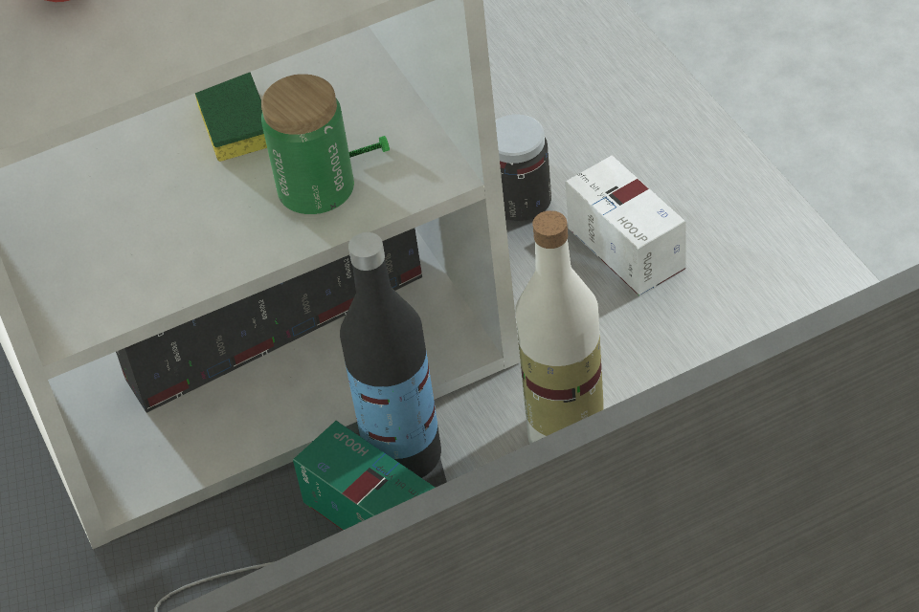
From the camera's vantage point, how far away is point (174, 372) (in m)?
2.000

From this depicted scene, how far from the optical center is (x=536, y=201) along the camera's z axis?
215.1 centimetres

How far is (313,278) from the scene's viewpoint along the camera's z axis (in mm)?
2018

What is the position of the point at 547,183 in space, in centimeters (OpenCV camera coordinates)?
(9.4, -13.2, 215.0)

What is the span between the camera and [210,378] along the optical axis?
203.3 cm

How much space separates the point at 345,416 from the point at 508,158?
12.96 inches

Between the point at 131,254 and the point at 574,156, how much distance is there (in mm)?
604

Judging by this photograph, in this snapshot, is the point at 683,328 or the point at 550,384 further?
the point at 683,328

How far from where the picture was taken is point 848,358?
1.492 meters

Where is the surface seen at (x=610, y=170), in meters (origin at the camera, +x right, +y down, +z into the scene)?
(0.158, -0.142, 2.109)

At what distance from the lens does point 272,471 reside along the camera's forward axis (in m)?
1.978

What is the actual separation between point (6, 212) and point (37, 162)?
68 mm

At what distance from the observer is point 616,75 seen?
2.313m

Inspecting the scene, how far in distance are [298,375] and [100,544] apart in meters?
0.262

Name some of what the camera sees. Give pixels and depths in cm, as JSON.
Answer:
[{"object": "bolt", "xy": [380, 144], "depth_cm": 187.3}, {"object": "bottle", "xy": [388, 364], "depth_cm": 181.9}]

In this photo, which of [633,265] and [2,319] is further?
[633,265]

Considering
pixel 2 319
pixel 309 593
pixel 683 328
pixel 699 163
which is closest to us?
pixel 309 593

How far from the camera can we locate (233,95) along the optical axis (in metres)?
1.911
